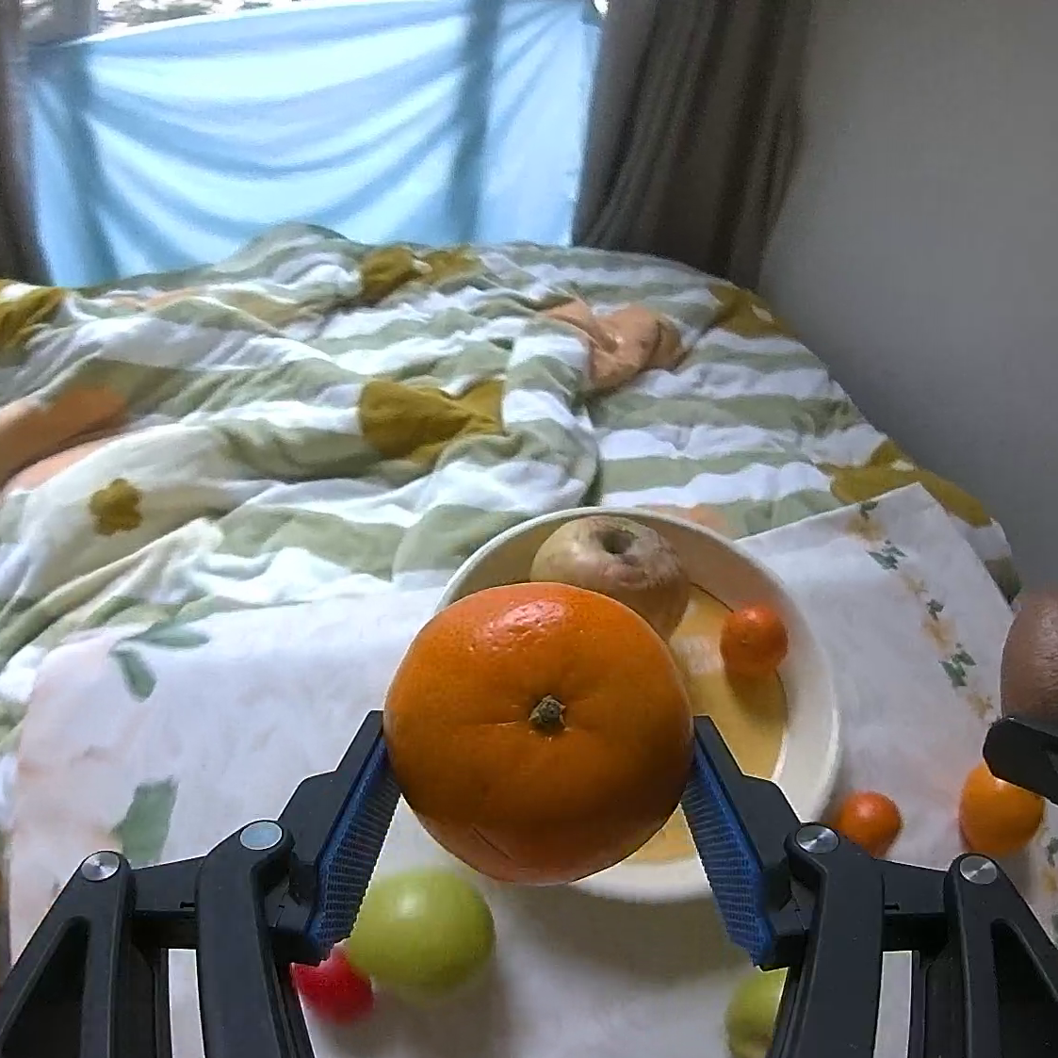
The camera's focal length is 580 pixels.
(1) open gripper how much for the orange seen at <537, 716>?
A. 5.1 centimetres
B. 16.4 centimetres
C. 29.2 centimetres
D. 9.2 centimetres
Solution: A. 5.1 centimetres
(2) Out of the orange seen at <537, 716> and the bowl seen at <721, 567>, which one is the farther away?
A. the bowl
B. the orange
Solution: A. the bowl
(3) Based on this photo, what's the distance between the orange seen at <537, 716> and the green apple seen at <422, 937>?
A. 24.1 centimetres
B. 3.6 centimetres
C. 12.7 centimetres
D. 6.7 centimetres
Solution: C. 12.7 centimetres
